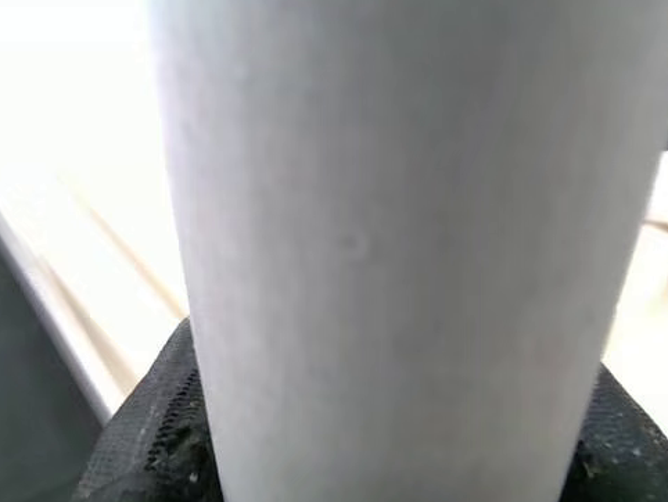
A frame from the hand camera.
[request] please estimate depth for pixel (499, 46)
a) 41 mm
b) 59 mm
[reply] a
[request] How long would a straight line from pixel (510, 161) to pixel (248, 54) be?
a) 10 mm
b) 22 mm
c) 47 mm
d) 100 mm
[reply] b
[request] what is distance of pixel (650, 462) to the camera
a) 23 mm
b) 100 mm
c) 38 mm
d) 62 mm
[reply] d
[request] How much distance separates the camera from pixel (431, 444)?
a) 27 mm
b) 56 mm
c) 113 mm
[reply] b
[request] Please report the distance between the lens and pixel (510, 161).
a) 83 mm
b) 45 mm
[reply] b
